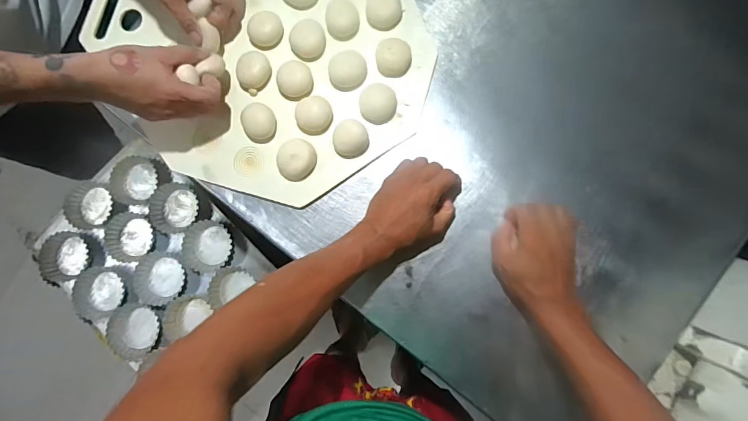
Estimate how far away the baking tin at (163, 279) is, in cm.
74.2
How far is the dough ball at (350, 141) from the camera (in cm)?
50.5
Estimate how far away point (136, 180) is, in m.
0.755
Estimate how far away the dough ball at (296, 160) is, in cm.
50.3
